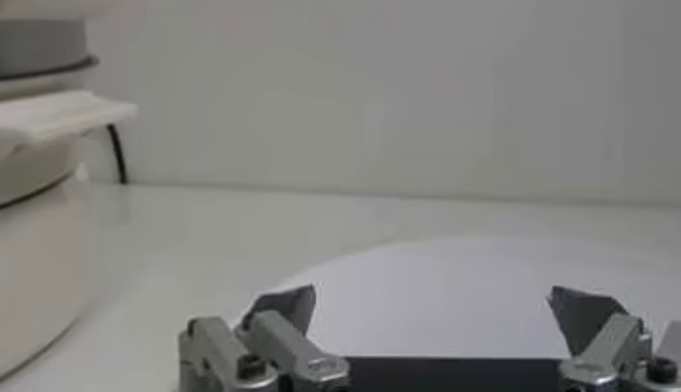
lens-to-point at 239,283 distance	0.442 m
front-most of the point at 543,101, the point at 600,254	the point at 600,254
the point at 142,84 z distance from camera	0.628 m
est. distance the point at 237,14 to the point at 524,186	0.322 m
